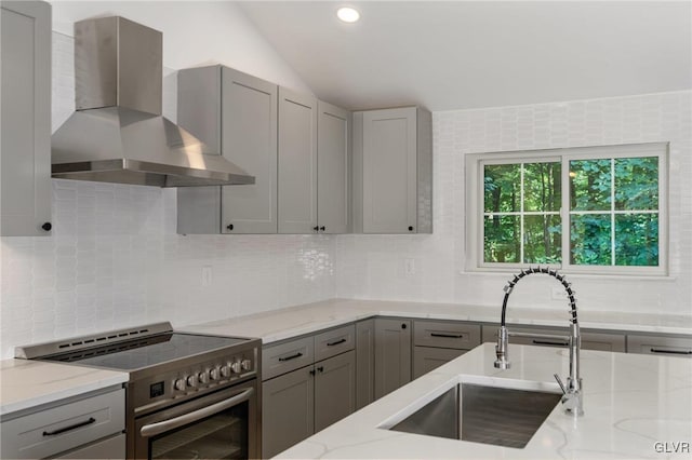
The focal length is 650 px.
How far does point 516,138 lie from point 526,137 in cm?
7

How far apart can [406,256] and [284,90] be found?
172 cm

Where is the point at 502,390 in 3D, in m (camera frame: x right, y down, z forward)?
(0.54, 0.56, 2.25)

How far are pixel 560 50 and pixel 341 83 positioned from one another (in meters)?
1.60

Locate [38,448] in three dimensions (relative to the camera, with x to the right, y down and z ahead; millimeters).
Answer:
(-1031, 734, 2168)

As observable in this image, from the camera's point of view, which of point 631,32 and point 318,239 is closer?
point 631,32

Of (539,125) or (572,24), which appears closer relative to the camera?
(572,24)

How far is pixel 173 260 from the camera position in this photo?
368 centimetres

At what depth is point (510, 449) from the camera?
1561mm

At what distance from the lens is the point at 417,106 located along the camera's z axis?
15.9 ft

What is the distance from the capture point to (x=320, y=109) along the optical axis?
4535mm

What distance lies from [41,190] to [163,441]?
3.71ft

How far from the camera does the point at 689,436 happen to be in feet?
5.43

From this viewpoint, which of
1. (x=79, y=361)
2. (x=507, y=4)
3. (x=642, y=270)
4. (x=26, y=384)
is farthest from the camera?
(x=642, y=270)

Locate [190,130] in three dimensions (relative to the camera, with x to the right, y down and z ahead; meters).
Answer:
(-0.86, -0.56, 3.61)

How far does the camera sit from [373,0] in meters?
3.93

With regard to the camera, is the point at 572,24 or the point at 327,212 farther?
the point at 327,212

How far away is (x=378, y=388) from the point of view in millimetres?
4551

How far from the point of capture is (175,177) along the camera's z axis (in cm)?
331

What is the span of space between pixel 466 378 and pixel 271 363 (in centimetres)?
145

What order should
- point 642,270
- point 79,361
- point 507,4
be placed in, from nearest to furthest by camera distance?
point 79,361, point 507,4, point 642,270

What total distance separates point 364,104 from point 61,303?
2.88 metres

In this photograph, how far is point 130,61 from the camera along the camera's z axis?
3090 millimetres
